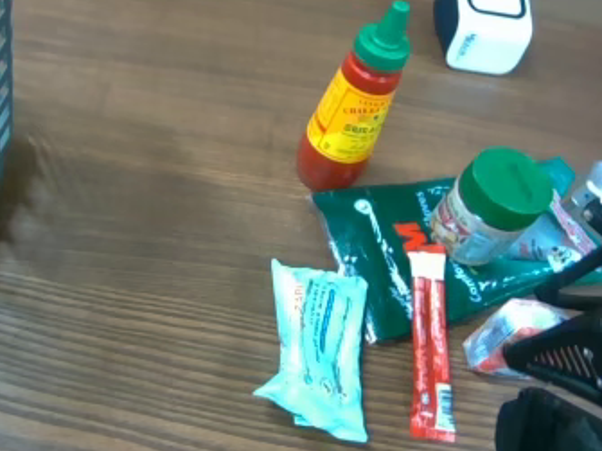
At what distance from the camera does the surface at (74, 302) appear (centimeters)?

about 41.2 cm

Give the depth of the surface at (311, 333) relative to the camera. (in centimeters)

about 41.3 cm

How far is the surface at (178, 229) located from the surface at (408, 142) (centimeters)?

about 26.1 cm

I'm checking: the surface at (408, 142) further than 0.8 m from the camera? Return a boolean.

false

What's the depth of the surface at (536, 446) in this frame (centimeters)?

about 9.5 cm

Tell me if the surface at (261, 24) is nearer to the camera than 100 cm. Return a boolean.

true

